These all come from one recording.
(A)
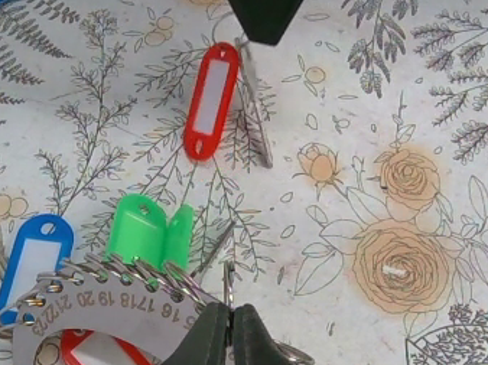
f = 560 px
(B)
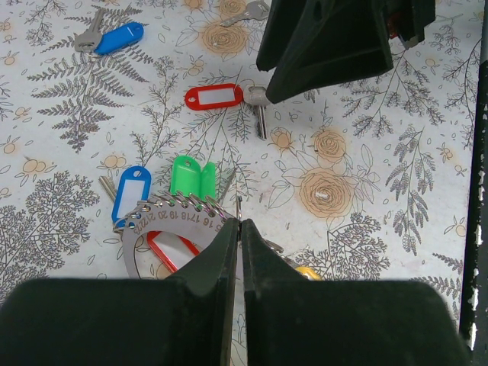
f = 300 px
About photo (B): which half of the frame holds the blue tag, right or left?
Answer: left
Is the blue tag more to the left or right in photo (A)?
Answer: left
